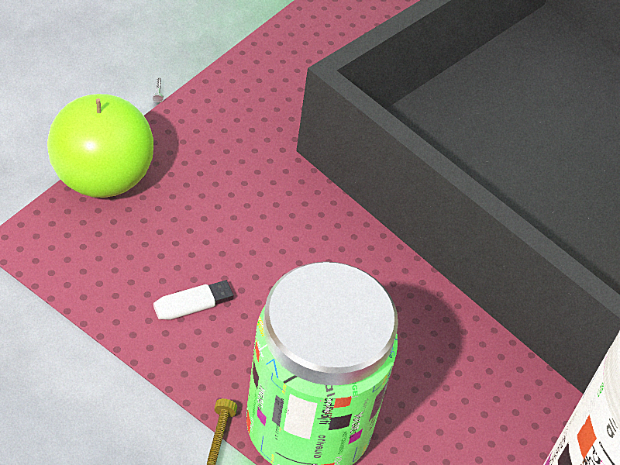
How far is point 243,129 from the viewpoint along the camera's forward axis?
2.507ft

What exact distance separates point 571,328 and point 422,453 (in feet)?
0.354

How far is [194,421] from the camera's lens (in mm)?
628

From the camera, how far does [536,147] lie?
0.777 meters

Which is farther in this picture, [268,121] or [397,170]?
[268,121]

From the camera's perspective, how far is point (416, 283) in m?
0.700

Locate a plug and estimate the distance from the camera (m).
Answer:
[193, 300], 0.667 m

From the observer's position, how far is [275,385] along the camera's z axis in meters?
0.552

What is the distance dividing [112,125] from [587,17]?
0.373 m

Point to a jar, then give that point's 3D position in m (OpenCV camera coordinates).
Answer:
(321, 365), at (0.005, 0.061, 0.529)

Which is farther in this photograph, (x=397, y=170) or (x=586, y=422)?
(x=397, y=170)

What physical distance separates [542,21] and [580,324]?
1.009 ft

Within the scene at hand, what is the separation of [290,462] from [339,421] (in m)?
0.052

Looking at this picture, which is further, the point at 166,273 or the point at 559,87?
the point at 559,87

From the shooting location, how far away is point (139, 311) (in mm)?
667

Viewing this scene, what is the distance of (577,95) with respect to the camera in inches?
31.98

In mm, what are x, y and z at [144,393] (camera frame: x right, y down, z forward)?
(-91, 89, 636)

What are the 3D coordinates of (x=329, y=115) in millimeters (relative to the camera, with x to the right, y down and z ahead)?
(12, -72, 707)

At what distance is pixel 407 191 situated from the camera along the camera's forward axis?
0.688 m
